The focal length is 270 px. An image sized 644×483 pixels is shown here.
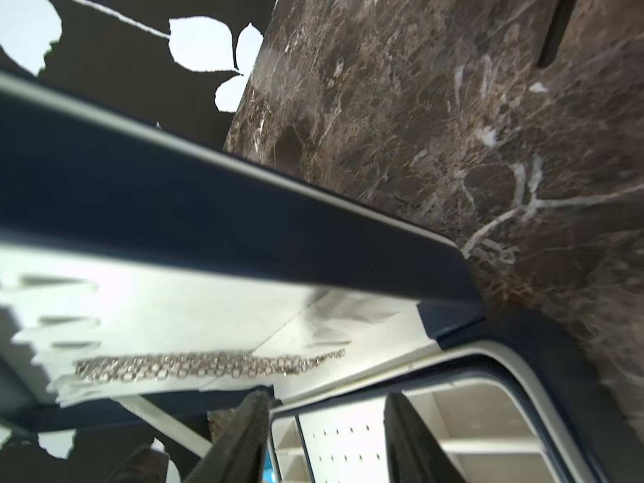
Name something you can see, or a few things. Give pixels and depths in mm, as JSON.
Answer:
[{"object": "compartment tray", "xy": [341, 439], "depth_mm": 173}]

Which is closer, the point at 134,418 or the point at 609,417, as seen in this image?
the point at 609,417

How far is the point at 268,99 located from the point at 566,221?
35.3 centimetres

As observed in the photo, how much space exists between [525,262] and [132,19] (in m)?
0.488

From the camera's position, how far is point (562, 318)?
14.3 cm

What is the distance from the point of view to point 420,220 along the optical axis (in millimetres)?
205

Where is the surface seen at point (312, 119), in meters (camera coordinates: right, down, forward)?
(-0.010, -0.125, 0.303)

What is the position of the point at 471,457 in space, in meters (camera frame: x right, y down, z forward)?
(0.064, 0.085, 0.112)

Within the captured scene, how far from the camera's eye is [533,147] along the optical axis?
15.3 cm

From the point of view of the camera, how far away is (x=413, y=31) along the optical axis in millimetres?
209

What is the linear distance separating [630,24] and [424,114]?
0.100 m

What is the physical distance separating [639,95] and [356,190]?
0.567 ft

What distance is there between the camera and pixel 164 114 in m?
0.454

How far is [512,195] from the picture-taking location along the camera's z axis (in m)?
0.161

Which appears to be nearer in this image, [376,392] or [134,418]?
[376,392]

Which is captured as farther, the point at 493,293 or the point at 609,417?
the point at 493,293

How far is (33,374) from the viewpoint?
13.2cm

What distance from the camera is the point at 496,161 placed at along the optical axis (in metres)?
0.167
